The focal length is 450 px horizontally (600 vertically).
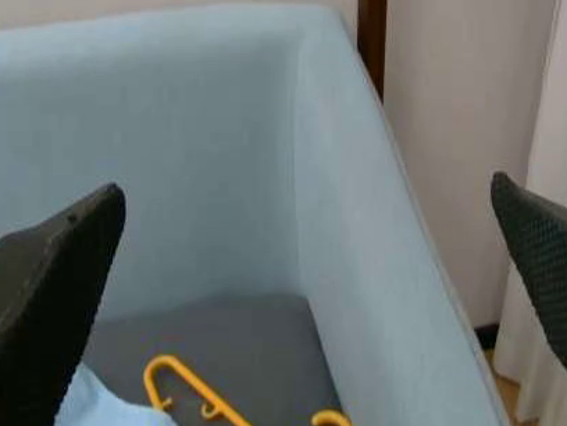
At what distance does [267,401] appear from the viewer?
0.621 meters

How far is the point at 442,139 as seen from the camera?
3.330 feet

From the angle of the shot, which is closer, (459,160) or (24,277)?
(24,277)

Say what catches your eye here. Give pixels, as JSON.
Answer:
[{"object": "hanger", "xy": [246, 419]}]

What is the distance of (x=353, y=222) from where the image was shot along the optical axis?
1.793 feet

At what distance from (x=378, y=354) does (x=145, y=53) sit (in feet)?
1.609

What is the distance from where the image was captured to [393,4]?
88.9cm

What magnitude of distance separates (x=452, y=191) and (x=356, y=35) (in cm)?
39.8

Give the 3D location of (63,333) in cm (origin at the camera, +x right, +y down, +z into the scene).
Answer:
(-4.4, 1.8, 9.0)

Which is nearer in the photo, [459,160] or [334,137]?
[334,137]

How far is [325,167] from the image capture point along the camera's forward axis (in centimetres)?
62.5

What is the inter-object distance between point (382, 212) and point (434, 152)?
1.822 ft

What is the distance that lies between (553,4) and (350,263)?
0.743m

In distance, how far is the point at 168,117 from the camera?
0.718m

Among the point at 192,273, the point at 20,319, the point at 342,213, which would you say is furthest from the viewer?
the point at 192,273

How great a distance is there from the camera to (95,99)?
2.265ft

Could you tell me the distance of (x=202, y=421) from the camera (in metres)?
0.585

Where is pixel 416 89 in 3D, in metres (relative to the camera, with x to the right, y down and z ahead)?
(0.282, -0.196, 0.963)
